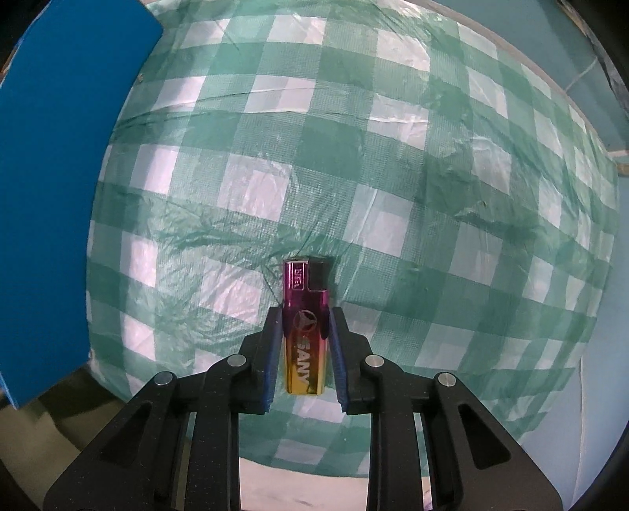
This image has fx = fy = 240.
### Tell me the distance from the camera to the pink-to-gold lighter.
4.2 inches or so.

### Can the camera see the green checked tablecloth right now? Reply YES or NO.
YES

